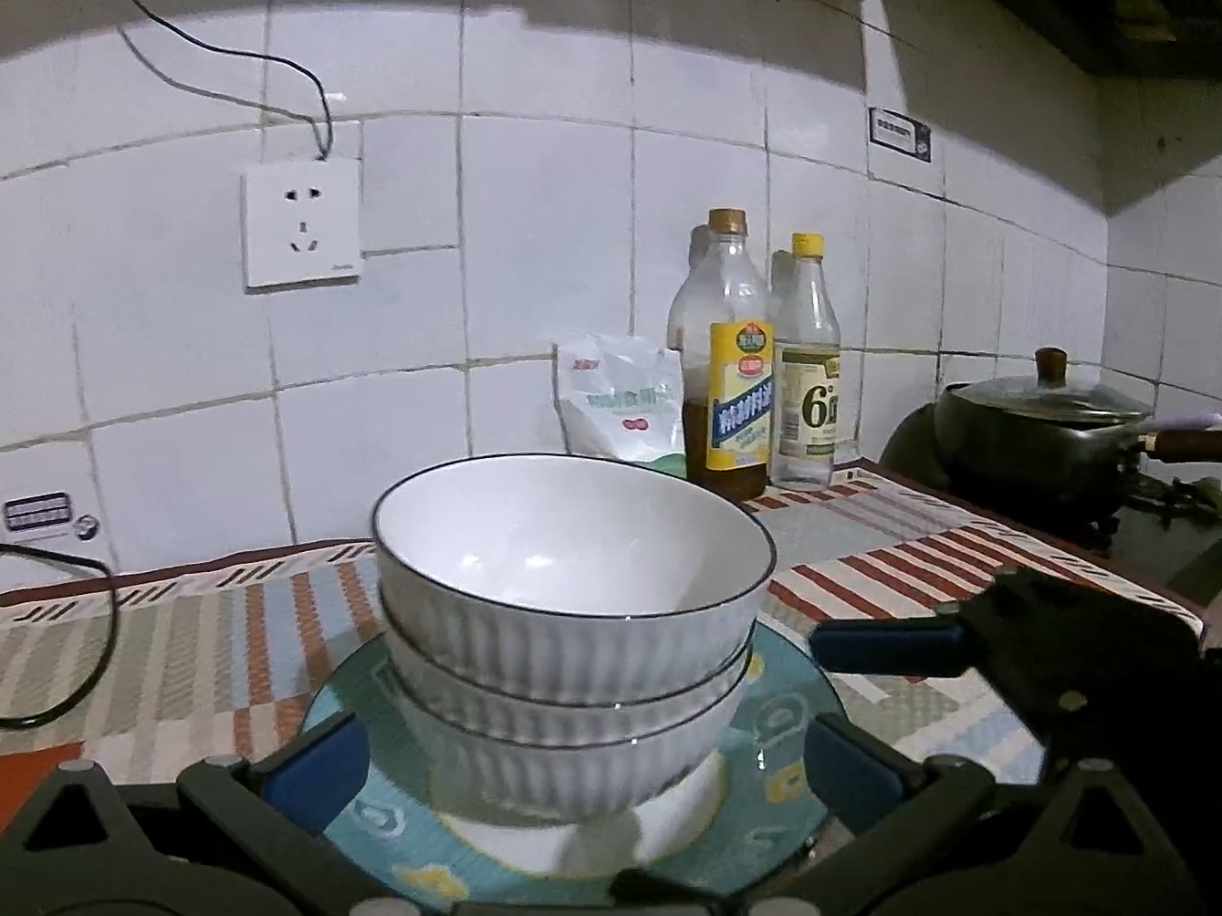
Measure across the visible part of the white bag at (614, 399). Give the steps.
Actual size ~ 10.8 cm
Edges: (557, 399), (682, 399)
Size in the image = 682 - 557 = 125 px
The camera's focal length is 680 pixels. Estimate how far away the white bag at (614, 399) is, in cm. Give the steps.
Depth = focal length * actual size / size in the image = 680 * 10.8 / 125 = 58.8 cm
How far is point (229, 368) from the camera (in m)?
0.441
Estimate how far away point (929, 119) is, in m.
0.627
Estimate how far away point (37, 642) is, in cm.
35.5
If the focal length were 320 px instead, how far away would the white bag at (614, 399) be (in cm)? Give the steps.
Depth = focal length * actual size / size in the image = 320 * 10.8 / 125 = 27.6 cm
